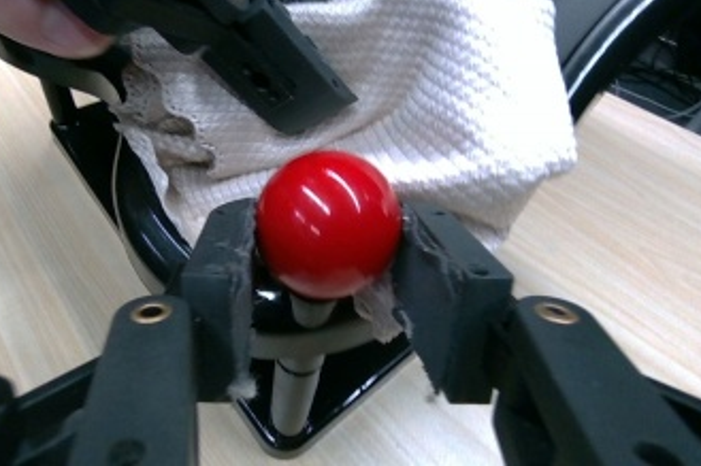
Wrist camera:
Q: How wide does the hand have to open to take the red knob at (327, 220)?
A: I'd estimate 2.6 centimetres.
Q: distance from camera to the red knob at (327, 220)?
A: I'd estimate 8.1 centimetres.
